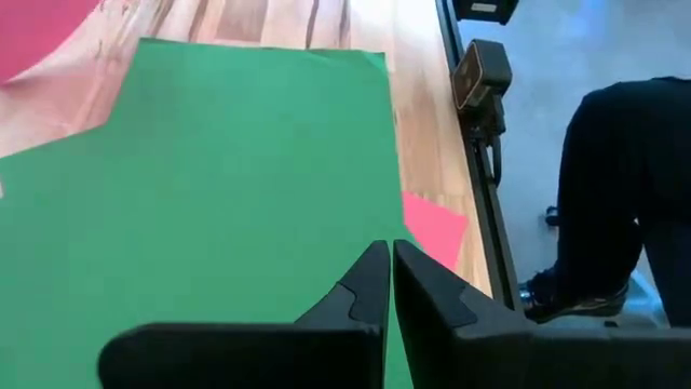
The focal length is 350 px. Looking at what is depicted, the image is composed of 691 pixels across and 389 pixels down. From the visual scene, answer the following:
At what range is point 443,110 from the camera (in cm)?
31.8

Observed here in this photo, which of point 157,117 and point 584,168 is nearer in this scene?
point 157,117

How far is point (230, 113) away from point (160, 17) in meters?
0.151

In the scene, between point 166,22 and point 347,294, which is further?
point 166,22

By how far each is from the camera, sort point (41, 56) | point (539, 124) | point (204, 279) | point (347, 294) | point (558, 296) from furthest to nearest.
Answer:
point (539, 124)
point (558, 296)
point (41, 56)
point (204, 279)
point (347, 294)

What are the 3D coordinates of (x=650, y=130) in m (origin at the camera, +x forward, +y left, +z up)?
(0.479, -0.419, 0.094)

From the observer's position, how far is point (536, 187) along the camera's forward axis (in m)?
1.164

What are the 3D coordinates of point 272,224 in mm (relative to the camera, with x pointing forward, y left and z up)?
(245, 53, -18)

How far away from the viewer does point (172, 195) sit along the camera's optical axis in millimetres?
248

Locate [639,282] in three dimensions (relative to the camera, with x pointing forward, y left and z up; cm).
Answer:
(84.0, -70.8, -20.6)

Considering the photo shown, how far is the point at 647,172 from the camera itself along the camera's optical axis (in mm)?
487

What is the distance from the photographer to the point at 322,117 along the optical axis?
0.299 meters

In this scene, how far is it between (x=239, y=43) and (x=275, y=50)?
0.119 feet

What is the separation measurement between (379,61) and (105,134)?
0.246 meters

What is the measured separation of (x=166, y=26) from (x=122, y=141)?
0.143 m

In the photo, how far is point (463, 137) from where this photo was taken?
0.307 m

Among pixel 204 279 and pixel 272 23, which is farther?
pixel 272 23

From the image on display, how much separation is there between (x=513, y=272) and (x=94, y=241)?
284mm

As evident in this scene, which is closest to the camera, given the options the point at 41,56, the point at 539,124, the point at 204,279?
the point at 204,279

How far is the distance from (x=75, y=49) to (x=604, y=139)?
673mm

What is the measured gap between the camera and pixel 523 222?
109.3cm

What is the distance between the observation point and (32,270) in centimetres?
21.3

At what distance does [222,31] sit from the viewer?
13.50 inches
